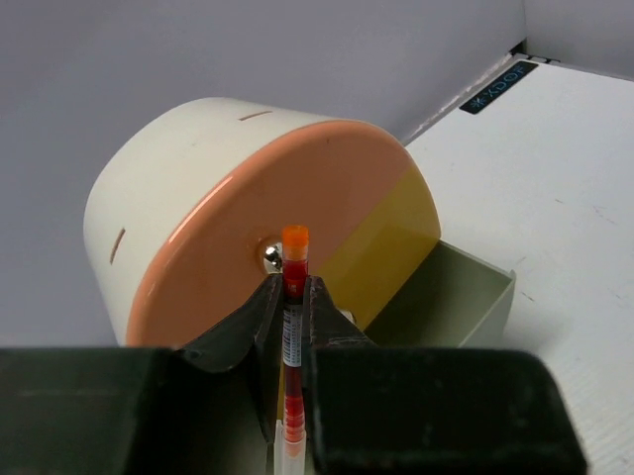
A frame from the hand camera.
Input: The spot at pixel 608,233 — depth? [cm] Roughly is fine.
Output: 34cm
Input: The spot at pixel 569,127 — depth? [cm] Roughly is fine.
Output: 42cm
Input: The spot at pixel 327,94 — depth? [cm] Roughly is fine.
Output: 49cm
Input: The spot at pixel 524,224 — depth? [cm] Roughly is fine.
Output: 38cm
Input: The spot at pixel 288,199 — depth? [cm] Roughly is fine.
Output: 20cm
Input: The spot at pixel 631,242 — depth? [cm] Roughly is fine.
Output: 32cm
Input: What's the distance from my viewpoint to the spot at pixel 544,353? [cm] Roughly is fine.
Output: 30cm
